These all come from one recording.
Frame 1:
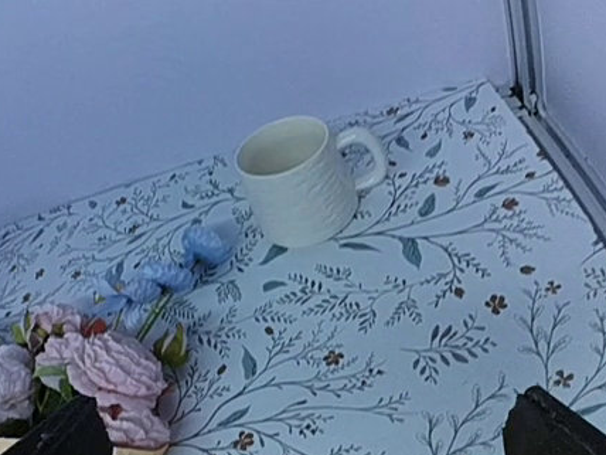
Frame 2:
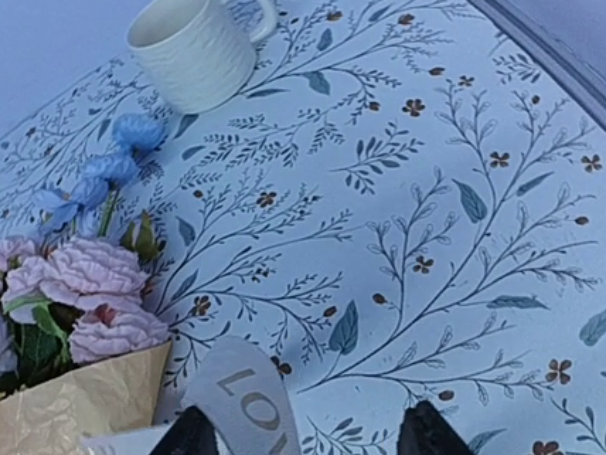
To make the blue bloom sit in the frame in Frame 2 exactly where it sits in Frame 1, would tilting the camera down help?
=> no
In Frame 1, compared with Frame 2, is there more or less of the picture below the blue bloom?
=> less
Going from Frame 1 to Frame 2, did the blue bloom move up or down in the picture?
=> up
